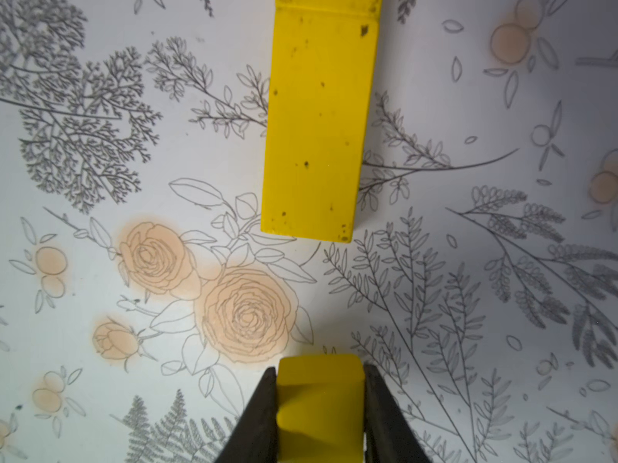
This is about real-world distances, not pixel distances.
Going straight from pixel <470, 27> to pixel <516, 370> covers 12.2 centimetres.
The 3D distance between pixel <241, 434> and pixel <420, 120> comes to 10.4 centimetres.
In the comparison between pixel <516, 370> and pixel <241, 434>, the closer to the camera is pixel <241, 434>.
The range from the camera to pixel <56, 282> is 11.1 centimetres.
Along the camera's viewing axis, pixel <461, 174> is 9.2 centimetres out.
